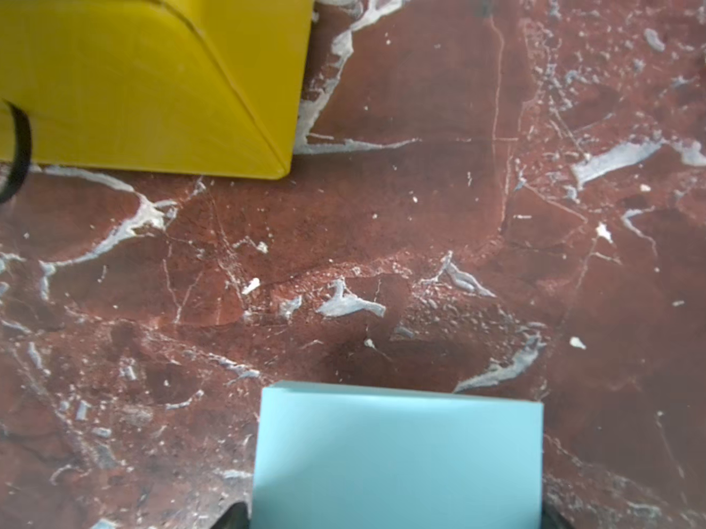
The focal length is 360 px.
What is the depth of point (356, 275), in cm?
14.0
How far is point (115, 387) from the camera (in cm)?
14.3
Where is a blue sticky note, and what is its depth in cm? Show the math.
Pixel: (398, 496)
Edge pixels: (252, 511), (540, 511)
Size in pixels = 540 - 252 = 288 px
True size ≈ 7.0 cm
Depth = focal length · true size / size in pixels = 360 · 7.0 / 288 = 8.8 cm
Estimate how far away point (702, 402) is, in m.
0.124
